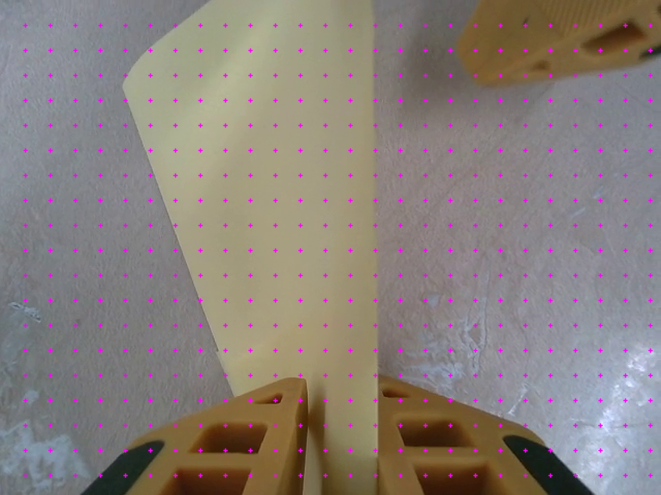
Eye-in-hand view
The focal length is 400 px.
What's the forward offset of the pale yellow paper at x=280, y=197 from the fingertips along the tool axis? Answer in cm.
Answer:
I'd say 4.8cm.
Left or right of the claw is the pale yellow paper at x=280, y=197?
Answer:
Left, I think.
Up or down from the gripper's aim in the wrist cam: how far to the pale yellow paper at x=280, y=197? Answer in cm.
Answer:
Shift 3.1cm up to line up.
